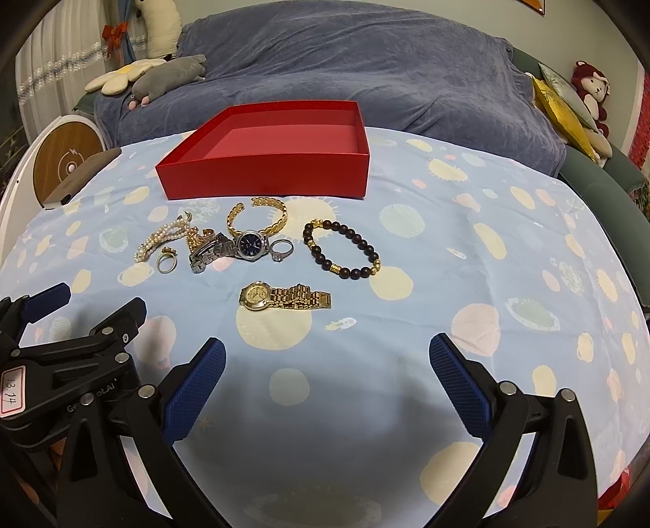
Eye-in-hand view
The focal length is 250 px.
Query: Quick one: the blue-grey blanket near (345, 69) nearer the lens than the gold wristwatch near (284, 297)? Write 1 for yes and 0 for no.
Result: 0
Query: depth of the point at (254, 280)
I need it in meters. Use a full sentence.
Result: The depth of the point at (254, 280) is 0.188m.
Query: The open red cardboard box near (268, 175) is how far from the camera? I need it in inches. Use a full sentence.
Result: The open red cardboard box near (268, 175) sits 9.3in from the camera.
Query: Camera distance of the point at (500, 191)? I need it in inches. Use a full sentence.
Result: The distance from the camera to the point at (500, 191) is 11.6in.
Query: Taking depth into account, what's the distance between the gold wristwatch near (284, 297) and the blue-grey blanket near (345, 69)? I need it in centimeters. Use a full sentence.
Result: The blue-grey blanket near (345, 69) lies at a distance from the gold wristwatch near (284, 297) of about 114.7cm.
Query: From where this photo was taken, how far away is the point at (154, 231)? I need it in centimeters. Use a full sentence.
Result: From the lens, the point at (154, 231) is about 22.2cm away.
